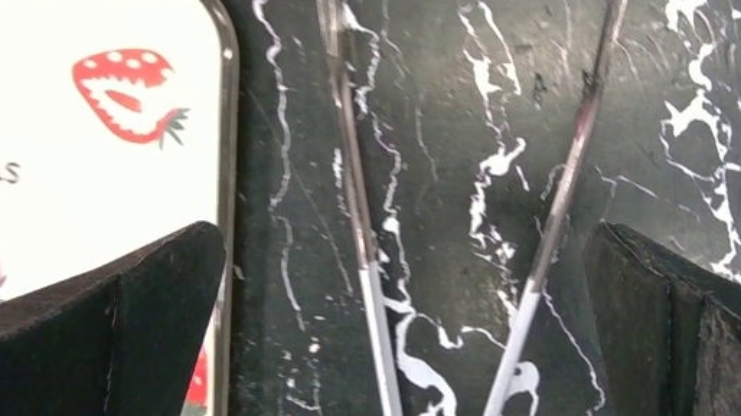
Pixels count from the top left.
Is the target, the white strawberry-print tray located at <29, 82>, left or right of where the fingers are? left
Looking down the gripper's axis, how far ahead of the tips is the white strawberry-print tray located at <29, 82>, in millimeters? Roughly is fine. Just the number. 152
